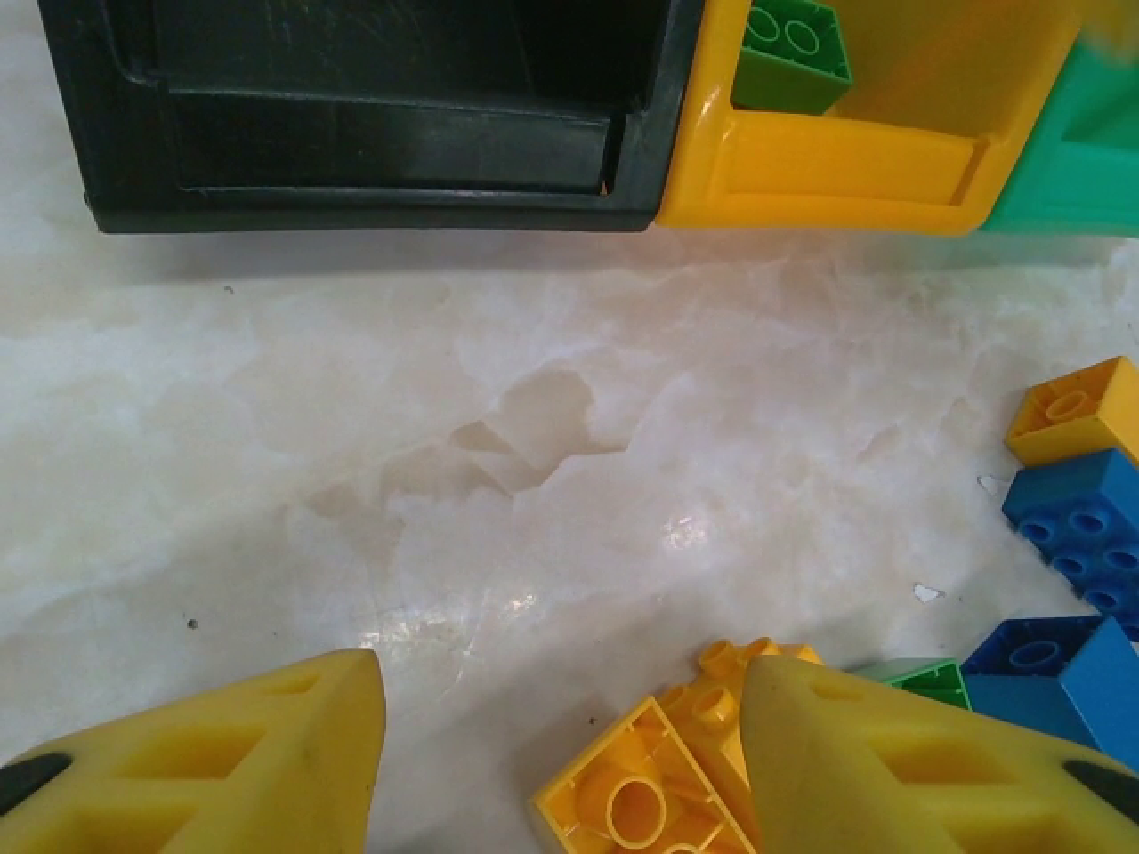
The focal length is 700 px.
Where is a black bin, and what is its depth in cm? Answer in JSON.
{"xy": [223, 114], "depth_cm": 12.8}
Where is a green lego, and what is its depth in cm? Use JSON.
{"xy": [792, 70], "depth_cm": 21.1}
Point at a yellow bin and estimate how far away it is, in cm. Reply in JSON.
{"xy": [915, 152], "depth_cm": 19.7}
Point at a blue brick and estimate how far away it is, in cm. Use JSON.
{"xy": [1074, 506], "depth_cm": 21.0}
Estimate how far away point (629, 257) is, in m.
0.205
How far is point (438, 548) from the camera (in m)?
0.160
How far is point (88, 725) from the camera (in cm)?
12.8
